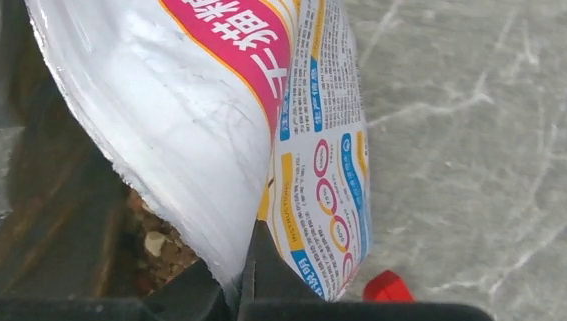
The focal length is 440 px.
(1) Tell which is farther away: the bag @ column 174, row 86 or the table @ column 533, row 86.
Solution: table
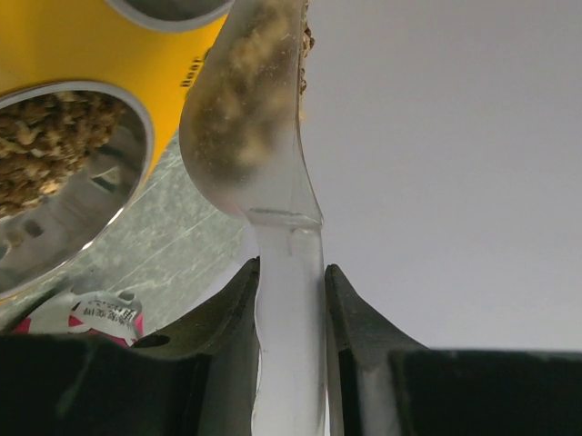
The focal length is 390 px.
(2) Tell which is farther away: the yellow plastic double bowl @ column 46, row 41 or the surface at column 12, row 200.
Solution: surface at column 12, row 200
